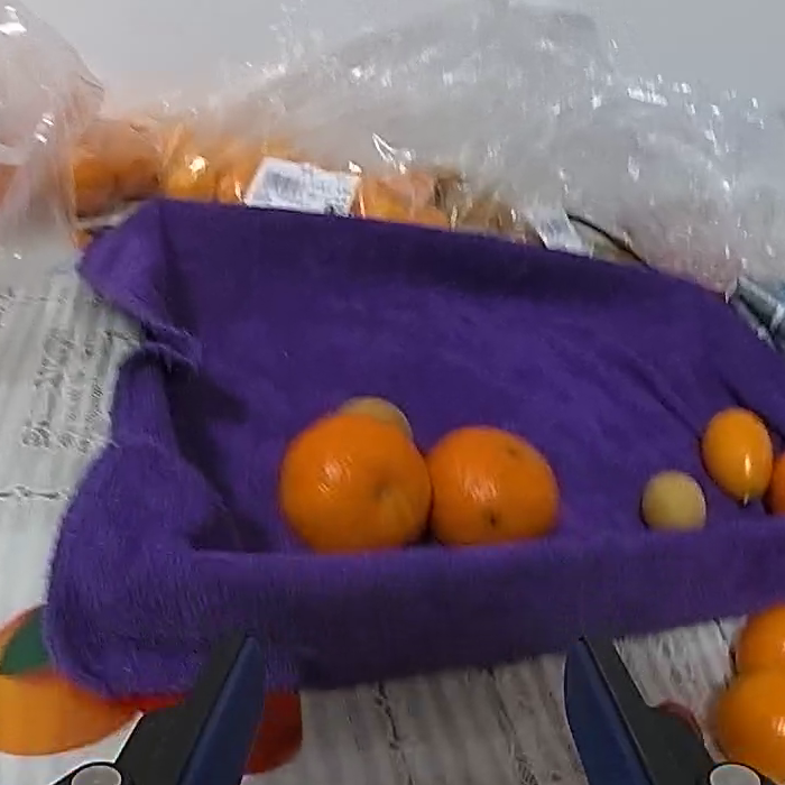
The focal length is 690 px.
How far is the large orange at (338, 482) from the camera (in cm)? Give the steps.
Real size ≈ 4.0 cm
Endpoints: (278, 482), (430, 482)
Size in pixels = 430 − 278 = 152 px
Distance = focal length × real size ÷ size in pixels = 690 × 4.0 ÷ 152 = 18.2 cm
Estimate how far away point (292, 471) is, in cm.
17.3
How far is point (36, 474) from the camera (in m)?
0.185
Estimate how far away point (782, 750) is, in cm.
15.8
